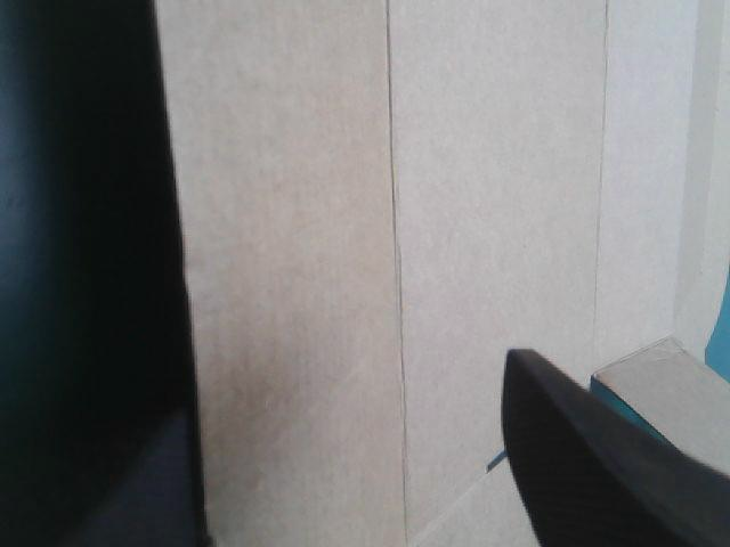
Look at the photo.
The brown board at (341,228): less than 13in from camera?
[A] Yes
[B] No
A
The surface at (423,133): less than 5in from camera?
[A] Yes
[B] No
B
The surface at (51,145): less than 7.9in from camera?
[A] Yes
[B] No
A
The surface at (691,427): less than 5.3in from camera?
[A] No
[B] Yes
A
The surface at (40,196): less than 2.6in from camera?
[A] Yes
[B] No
B
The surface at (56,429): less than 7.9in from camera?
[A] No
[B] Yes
B
